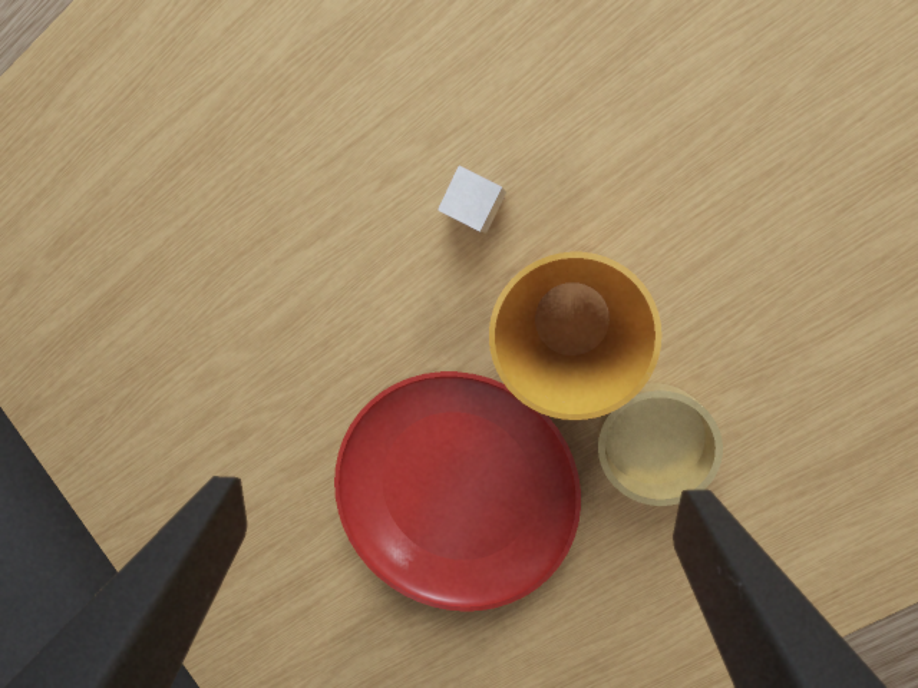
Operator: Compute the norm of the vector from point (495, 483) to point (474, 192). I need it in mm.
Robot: Approx. 199 millimeters
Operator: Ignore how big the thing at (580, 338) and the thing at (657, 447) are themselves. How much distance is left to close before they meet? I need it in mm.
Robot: Approx. 26 millimeters
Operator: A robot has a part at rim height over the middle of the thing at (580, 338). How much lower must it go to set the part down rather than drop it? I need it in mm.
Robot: Approx. 92 millimeters
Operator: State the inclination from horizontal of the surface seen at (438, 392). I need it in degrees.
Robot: Approx. 21°
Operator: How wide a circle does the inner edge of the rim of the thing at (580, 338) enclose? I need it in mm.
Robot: Approx. 81 millimeters
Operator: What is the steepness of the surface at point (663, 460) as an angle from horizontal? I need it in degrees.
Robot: Approx. 0°
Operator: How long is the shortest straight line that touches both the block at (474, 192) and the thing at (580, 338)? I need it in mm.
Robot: Approx. 48 millimeters
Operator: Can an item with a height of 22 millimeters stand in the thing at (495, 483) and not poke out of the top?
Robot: No
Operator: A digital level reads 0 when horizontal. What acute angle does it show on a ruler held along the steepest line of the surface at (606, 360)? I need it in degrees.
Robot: Approx. 80°
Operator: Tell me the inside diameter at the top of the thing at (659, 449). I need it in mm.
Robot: Approx. 66 millimeters
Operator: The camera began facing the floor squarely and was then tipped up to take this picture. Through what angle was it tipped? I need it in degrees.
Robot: Approx. 13°
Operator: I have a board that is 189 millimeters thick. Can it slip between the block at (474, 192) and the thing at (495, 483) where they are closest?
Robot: No
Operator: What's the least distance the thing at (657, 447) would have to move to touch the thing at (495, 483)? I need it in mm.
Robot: Approx. 16 millimeters
